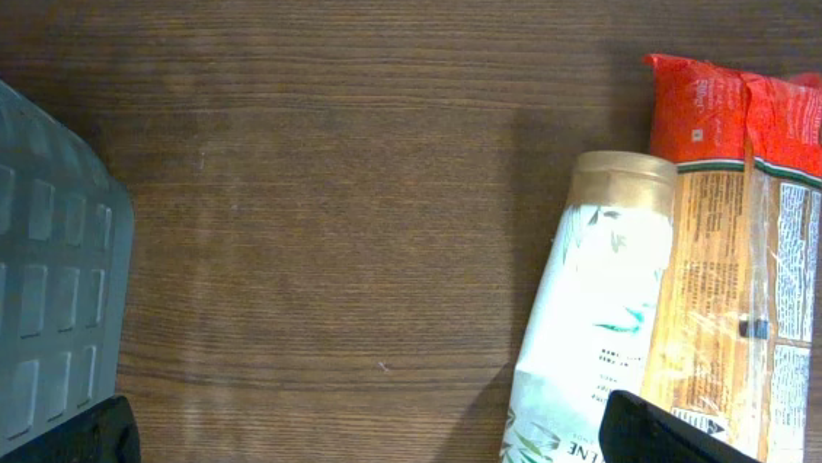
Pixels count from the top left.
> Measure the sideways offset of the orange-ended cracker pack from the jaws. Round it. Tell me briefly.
18cm to the right, more or less.
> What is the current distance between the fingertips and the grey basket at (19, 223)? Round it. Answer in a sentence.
Distance is 15cm.
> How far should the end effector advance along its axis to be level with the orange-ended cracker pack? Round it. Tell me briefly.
The orange-ended cracker pack: 16cm.
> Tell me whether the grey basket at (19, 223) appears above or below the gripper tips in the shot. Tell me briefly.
The grey basket at (19, 223) appears above the gripper tips in the shot.
